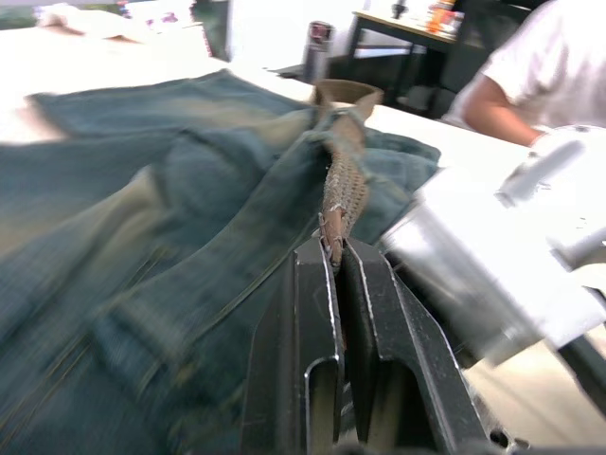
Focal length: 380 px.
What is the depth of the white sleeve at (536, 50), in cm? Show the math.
Physical size ≈ 14.4 cm
Opposite edges: (517, 31), (562, 75)
Size in the image = sqrt((562 - 517)^2 + (75 - 31)^2) = 63 px
Depth = focal length * physical size / size in the image = 380 * 14.4 / 63 = 86.9 cm
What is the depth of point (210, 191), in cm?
26.8
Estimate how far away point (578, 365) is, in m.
0.100
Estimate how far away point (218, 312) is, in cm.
17.8
